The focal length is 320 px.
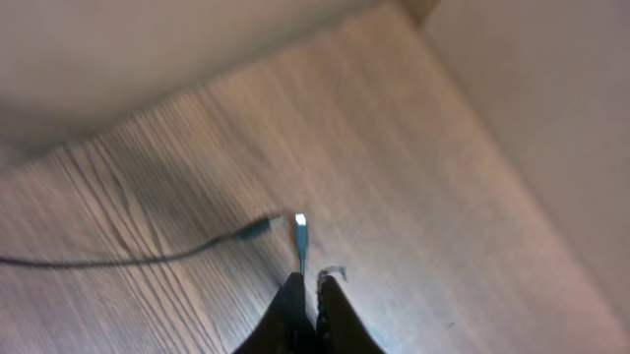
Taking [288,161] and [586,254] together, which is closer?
[288,161]

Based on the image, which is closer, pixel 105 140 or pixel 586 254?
pixel 105 140

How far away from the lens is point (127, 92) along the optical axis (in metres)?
0.310

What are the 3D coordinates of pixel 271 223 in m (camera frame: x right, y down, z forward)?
(-0.044, 0.046, 0.317)

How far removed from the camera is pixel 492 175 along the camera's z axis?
0.386 meters

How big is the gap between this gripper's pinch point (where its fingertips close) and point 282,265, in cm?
22.3

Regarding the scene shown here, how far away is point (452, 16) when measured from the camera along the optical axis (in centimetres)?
36.3

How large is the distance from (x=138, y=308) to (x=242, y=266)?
94 mm

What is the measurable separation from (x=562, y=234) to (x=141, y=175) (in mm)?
478

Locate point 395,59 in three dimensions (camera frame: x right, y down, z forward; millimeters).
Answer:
(98, -146, 395)

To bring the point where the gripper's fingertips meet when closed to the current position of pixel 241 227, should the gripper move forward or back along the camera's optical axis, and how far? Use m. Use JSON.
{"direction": "forward", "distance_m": 0.215}

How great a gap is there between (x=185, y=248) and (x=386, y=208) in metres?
0.206

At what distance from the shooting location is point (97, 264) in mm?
277

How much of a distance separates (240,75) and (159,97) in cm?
8.6

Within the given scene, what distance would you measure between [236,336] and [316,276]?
0.295 ft

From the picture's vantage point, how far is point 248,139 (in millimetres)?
331

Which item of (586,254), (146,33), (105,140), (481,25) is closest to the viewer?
(146,33)

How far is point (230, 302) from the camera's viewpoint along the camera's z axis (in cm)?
29.3

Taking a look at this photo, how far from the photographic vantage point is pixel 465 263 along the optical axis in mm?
352

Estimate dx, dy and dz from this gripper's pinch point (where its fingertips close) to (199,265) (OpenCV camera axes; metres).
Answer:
(-0.107, 0.048, 0.199)

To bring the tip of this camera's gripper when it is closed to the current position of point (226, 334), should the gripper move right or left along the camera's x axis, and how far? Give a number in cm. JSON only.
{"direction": "left", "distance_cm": 7.9}

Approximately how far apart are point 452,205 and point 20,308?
0.418 metres

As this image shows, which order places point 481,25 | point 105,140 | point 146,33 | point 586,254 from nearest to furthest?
point 146,33, point 105,140, point 481,25, point 586,254

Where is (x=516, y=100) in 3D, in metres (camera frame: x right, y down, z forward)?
(0.222, -0.085, 0.351)

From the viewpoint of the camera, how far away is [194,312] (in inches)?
11.21

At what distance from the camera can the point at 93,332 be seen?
265 mm
